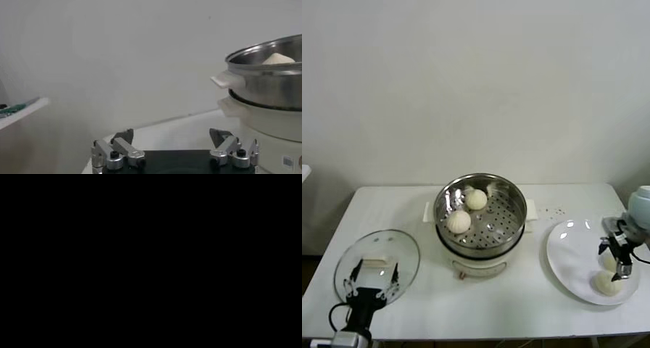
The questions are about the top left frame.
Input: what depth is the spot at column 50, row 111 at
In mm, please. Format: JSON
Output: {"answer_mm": 782}
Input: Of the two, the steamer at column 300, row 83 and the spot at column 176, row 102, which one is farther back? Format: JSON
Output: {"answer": "spot at column 176, row 102"}
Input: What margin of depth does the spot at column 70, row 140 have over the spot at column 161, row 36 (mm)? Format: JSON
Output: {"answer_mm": 139}
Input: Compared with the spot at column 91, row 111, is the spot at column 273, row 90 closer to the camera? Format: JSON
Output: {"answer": true}
